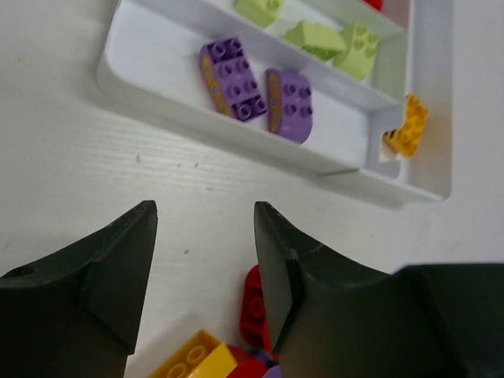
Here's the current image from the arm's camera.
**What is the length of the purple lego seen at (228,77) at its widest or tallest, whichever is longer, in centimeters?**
about 6.1 cm

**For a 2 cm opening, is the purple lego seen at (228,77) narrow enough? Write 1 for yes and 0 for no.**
0

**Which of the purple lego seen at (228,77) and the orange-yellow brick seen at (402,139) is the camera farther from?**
the orange-yellow brick

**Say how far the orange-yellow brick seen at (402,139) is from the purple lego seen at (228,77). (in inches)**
about 7.9 in

